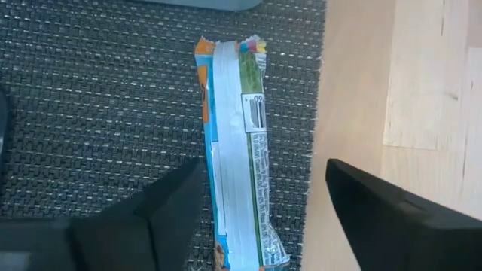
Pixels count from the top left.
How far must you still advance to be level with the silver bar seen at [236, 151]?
0.4 in

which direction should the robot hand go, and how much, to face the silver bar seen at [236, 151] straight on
left: 0.5 in; up: 0.3 in

